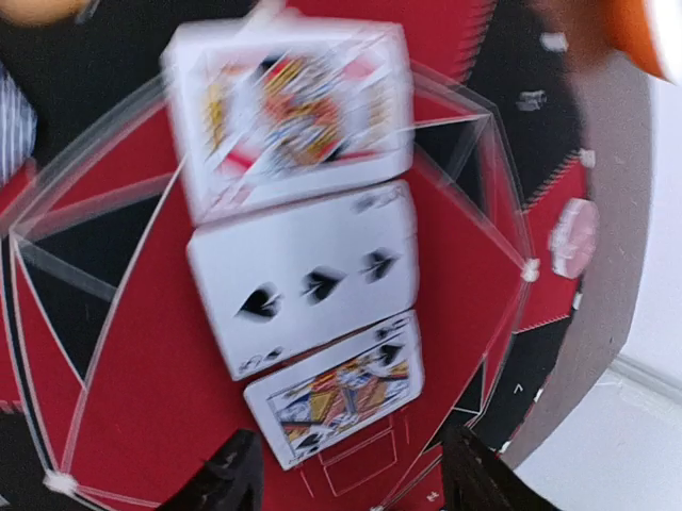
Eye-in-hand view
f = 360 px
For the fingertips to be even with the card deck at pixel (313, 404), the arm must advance 51 mm.
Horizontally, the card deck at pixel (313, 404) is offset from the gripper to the left.
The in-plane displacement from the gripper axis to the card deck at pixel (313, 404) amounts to 16 mm left and 37 mm down.
